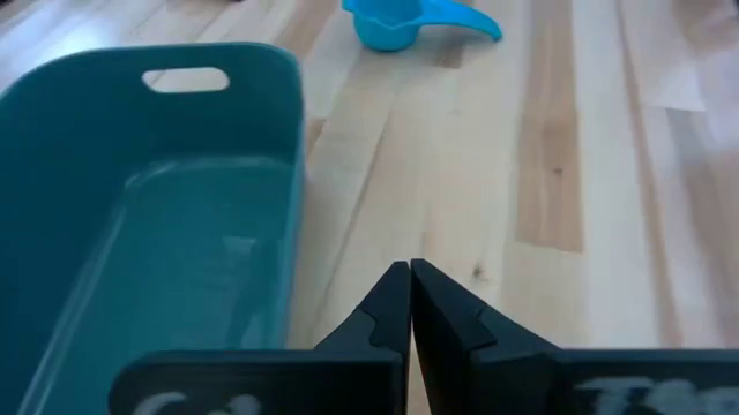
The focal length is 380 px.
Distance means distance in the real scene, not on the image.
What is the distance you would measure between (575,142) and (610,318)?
0.427ft

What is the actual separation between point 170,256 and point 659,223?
29.6 centimetres

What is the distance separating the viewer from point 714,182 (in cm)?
24.4

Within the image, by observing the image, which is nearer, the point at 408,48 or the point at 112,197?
the point at 112,197

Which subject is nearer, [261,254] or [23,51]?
[261,254]

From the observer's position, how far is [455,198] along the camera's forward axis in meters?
0.24

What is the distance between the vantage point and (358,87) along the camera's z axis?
30.8 cm

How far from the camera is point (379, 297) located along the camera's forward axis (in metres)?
0.08

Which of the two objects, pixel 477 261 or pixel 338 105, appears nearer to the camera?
pixel 477 261

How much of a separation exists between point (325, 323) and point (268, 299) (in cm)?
3.4

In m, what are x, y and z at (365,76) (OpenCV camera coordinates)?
(-0.006, -0.114, 0.316)

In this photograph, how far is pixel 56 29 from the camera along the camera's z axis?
382 mm

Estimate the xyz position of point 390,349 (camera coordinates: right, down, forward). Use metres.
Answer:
(0.003, 0.021, 0.057)

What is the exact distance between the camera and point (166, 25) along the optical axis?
38.3cm

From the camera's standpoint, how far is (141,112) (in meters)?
0.23

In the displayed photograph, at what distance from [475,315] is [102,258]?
0.23 m

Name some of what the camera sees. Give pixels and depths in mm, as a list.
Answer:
- teal basket [150,219]: 232 mm

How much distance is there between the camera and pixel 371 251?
0.728 ft
